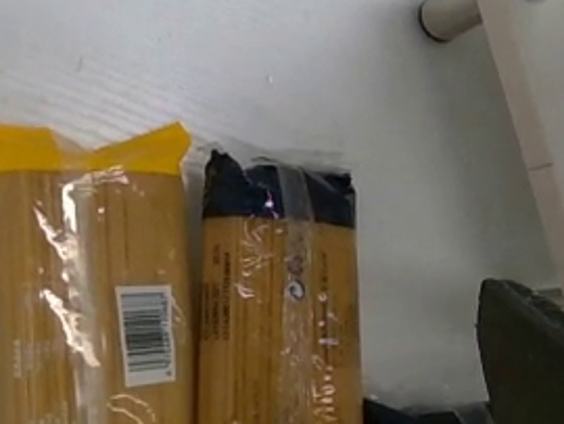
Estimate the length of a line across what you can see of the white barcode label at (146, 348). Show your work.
Physical span ≈ 3.6 cm
Edges: (143, 287), (148, 383)
Span in pixels = √((148 − 143)² + (383 − 287)²) = 96 px
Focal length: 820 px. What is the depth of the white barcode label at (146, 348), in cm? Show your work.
Depth = focal length × physical span / span in pixels = 820 × 3.6 / 96 = 30.8 cm
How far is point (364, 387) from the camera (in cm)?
37.2
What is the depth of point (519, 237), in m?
0.425
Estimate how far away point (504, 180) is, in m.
0.428
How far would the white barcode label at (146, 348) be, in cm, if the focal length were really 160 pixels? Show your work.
Depth = focal length × physical span / span in pixels = 160 × 3.6 / 96 = 6.0 cm
